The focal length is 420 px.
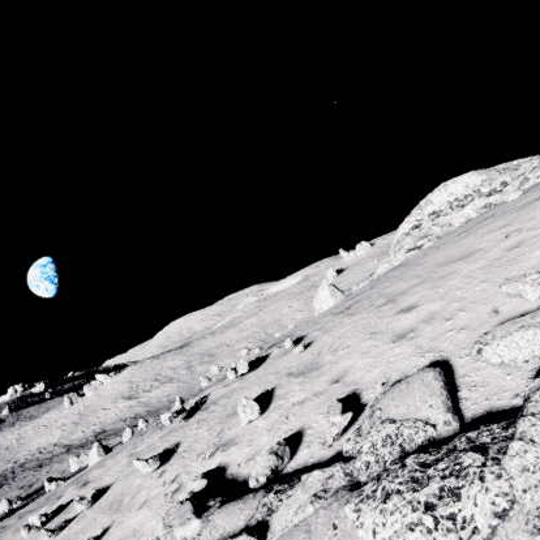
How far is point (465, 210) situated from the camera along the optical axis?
572 inches

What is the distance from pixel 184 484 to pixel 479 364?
5221 mm

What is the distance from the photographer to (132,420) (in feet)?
174

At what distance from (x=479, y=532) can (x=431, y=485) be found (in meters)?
0.57

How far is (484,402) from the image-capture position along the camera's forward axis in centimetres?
427

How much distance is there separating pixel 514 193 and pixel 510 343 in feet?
30.3

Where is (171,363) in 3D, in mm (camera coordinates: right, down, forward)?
(-17333, 17247, 78472)

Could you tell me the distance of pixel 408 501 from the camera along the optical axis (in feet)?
10.6

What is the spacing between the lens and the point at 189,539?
4.89 metres

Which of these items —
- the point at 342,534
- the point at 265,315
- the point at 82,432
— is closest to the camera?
the point at 342,534

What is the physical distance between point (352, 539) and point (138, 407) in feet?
207

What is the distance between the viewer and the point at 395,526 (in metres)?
3.14

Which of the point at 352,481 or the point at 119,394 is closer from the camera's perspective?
the point at 352,481

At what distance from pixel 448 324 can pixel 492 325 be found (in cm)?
89

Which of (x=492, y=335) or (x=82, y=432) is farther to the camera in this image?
(x=82, y=432)

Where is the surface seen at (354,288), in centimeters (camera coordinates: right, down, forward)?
(343, 80, 1628)

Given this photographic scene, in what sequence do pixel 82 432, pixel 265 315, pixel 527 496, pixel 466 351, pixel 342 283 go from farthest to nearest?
pixel 265 315 > pixel 342 283 > pixel 82 432 > pixel 466 351 > pixel 527 496

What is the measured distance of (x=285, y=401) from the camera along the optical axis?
7.68 metres

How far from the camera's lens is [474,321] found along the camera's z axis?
19.3 ft

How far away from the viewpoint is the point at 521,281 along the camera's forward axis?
214 inches

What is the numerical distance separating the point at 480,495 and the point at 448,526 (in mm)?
327

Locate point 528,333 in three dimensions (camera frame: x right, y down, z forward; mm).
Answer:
(2786, 689, 4152)

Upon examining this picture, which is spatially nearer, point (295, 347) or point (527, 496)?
point (527, 496)
